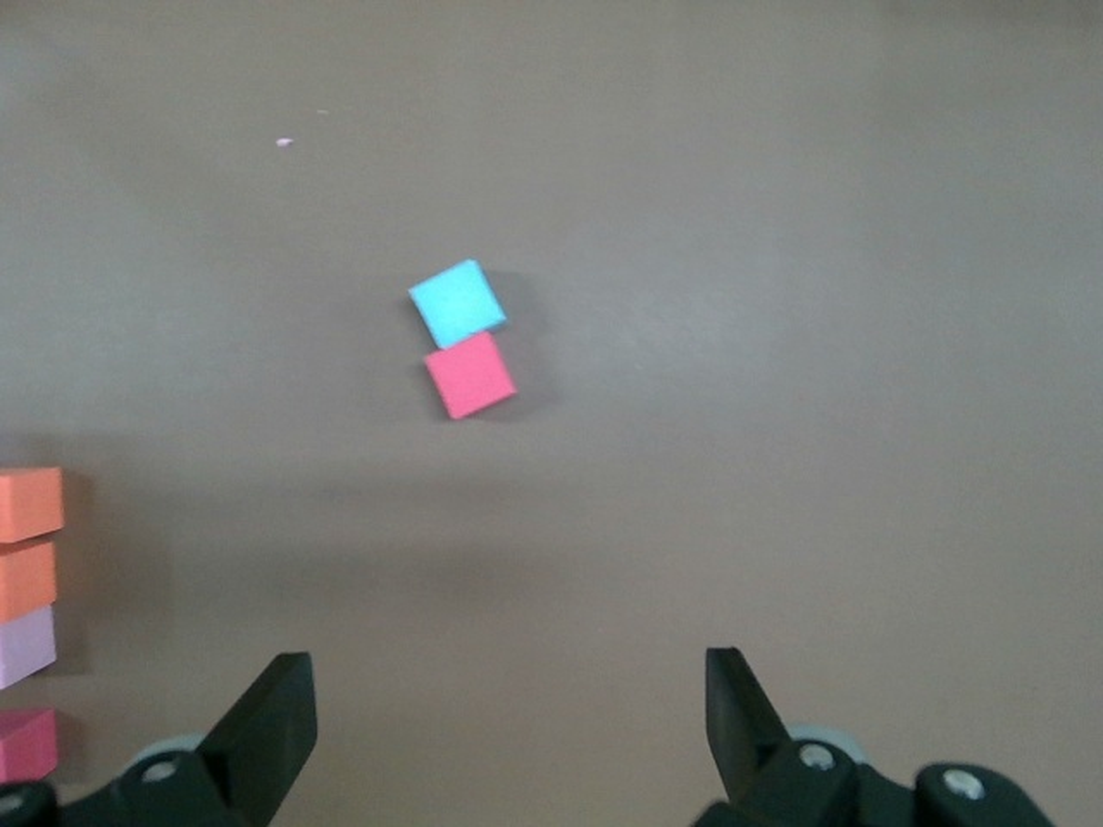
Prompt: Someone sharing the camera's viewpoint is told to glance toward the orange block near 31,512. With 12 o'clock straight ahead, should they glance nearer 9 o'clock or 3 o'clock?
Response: 9 o'clock

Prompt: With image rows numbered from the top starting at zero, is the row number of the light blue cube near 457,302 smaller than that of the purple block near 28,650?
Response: yes

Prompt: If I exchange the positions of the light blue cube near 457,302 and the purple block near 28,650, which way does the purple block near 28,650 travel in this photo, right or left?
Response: right

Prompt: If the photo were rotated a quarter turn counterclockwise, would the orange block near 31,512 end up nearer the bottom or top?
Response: bottom

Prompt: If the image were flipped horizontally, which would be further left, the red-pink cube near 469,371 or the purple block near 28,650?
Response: the red-pink cube

